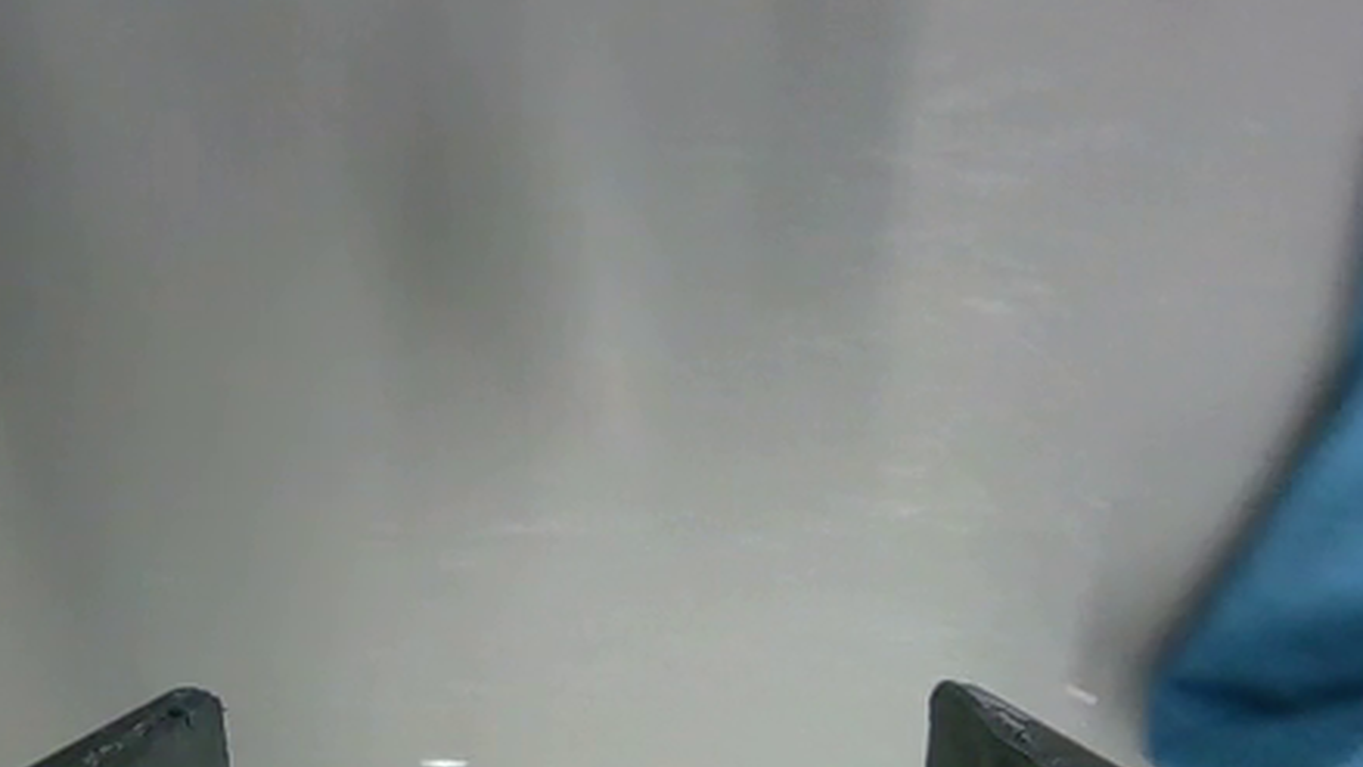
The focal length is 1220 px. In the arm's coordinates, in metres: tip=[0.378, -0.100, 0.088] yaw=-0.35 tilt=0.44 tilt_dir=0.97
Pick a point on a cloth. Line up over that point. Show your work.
Cloth: at (1342, 700)
Going straight down, the gripper lands at: (527, 499)
Offset right in the image: about 0.149 m
Offset up in the image: about -0.039 m
Image right, in the arm's axes = (cos(yaw), sin(yaw)) = (cos(-0.35), sin(-0.35)) = (0.939, -0.343)
Image up, in the arm's axes = (-sin(yaw), cos(yaw)) = (0.343, 0.939)
Move = offset right * image right + offset up * image up = 0.149 * (0.939, -0.343) + (-0.039) * (0.343, 0.939) = (0.127, -0.088) m
Goal = tip + move = (0.378, -0.100) + (0.127, -0.088) = (0.505, -0.188) m
Distance to move = sqrt(0.127^2 + (-0.088)^2) = 0.155 m
Lined up already (within 0.02 m)? 0.155 >= 0.02, so no
